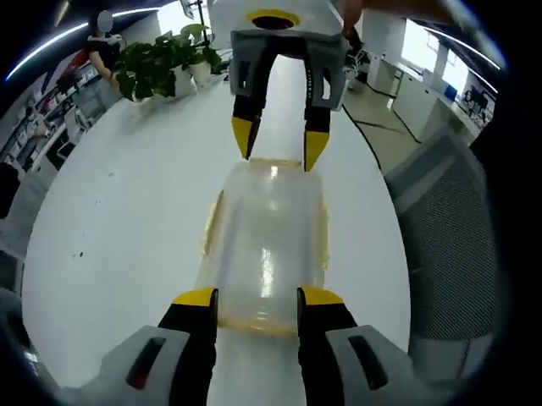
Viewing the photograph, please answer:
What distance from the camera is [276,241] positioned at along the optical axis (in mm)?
230

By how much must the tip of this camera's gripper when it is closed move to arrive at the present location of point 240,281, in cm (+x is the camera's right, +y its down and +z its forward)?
(-2.8, 4.3, 7.9)

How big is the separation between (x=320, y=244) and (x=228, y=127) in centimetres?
31.2

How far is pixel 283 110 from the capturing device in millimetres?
408

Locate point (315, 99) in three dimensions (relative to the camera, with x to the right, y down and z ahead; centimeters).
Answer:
(4.1, -8.7, 12.6)

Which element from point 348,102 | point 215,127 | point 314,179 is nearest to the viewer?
point 314,179

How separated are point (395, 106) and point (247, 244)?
123.72 inches

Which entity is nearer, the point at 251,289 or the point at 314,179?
the point at 251,289

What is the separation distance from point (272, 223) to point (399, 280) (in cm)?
21.0

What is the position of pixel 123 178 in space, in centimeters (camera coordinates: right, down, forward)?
(-32.3, -6.0, 31.0)

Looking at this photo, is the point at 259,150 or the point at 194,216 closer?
the point at 194,216

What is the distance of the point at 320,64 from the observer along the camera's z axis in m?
0.10

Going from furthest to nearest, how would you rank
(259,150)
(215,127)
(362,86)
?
(362,86), (215,127), (259,150)

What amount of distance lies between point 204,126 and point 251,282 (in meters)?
0.36

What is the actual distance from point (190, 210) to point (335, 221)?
0.22 m

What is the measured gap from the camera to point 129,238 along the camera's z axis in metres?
0.23

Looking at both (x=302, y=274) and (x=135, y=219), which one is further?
(x=135, y=219)

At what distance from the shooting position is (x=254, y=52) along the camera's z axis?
0.11 m

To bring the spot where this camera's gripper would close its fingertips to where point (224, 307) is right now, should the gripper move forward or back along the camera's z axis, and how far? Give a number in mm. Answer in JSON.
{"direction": "forward", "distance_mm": 61}

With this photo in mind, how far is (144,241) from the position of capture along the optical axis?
231 millimetres

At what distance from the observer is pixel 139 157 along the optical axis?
342 mm

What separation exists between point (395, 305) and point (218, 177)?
1.116ft

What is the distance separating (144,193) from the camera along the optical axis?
11.10 inches

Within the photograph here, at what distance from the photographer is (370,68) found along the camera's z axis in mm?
2097

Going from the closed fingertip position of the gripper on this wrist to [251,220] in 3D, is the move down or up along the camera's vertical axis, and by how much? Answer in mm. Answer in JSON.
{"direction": "up", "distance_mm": 29}

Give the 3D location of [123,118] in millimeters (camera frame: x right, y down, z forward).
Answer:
(-592, -358, 505)

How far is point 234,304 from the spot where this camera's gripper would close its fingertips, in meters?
0.10
